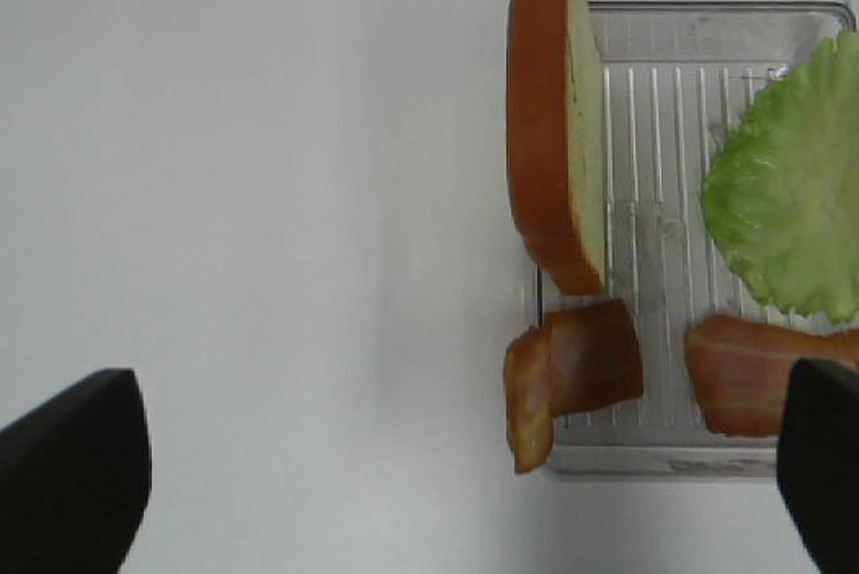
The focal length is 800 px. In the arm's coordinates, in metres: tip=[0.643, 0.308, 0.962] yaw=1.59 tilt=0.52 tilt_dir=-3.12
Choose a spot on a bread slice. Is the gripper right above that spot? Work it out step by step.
Bread slice: pixel (556, 90)
Where the gripper would land: (450, 367)
Offset right in the picture ≈ 0.029 m
Offset up in the picture ≈ 0.084 m
Picture right, in the arm's axes = (cos(yaw), sin(yaw)) = (cos(1.59), sin(1.59)) = (-0.019, 1.000)
Picture up, in the arm's axes = (-sin(yaw), cos(yaw)) = (-1.000, -0.019)
Move = offset right * picture right + offset up * picture up = 0.029 * (-0.019, 1.000) + 0.084 * (-1.000, -0.019) = (-0.085, 0.027) m
Goal = tip + move = (0.643, 0.308) + (-0.085, 0.027) = (0.558, 0.335) m
Length of the move = sqrt((-0.085)^2 + 0.027^2) = 0.089 m
Lined up (within 0.02 m)? 0.089 >= 0.02, so no
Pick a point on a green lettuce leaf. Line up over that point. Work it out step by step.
Green lettuce leaf: pixel (814, 183)
Where the gripper would land: (450, 367)
Offset right in the picture ≈ 0.151 m
Offset up in the picture ≈ 0.079 m
Picture right, in the arm's axes = (cos(yaw), sin(yaw)) = (cos(1.59), sin(1.59)) = (-0.019, 1.000)
Picture up, in the arm's axes = (-sin(yaw), cos(yaw)) = (-1.000, -0.019)
Move = offset right * picture right + offset up * picture up = 0.151 * (-0.019, 1.000) + 0.079 * (-1.000, -0.019) = (-0.082, 0.149) m
Goal = tip + move = (0.643, 0.308) + (-0.082, 0.149) = (0.561, 0.457) m
Length of the move = sqrt((-0.082)^2 + 0.149^2) = 0.170 m
Lined up before moving (within 0.02 m)? 0.170 >= 0.02, so no
